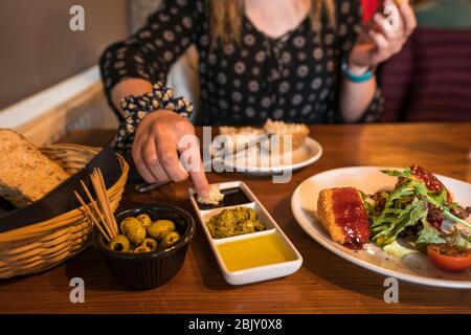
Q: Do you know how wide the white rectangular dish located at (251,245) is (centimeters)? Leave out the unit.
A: 7.8
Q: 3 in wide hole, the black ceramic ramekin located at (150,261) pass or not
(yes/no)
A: no
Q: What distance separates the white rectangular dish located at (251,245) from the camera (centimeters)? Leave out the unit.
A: 67.3
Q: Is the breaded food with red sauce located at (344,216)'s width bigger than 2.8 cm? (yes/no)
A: yes
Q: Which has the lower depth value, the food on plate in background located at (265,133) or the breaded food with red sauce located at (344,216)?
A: breaded food with red sauce
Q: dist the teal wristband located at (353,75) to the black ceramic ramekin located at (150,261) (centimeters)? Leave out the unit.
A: 66.1
